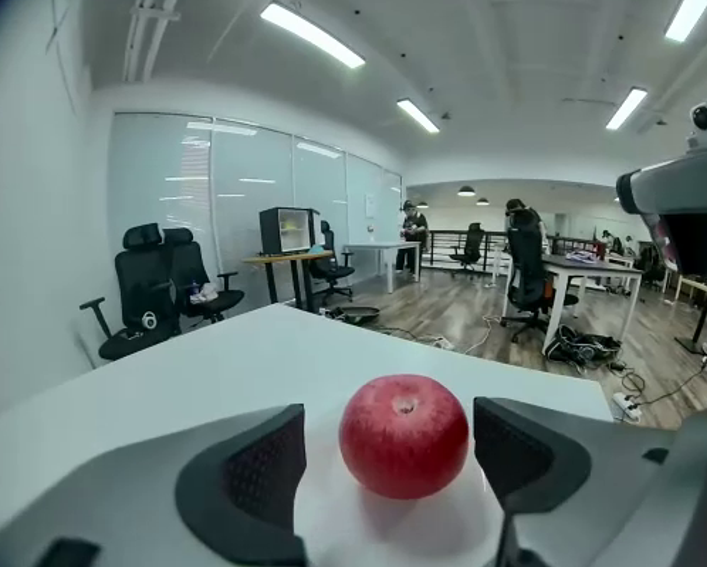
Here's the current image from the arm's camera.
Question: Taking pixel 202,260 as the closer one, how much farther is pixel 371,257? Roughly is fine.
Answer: About 7 ft

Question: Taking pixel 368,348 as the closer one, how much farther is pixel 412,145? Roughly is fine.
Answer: About 13 ft

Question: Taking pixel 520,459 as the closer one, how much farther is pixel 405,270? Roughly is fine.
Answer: About 15 ft

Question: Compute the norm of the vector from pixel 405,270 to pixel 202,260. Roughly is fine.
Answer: About 13 ft

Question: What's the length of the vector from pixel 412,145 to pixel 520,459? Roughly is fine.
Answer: About 18 ft

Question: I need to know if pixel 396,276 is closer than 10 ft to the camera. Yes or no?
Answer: No

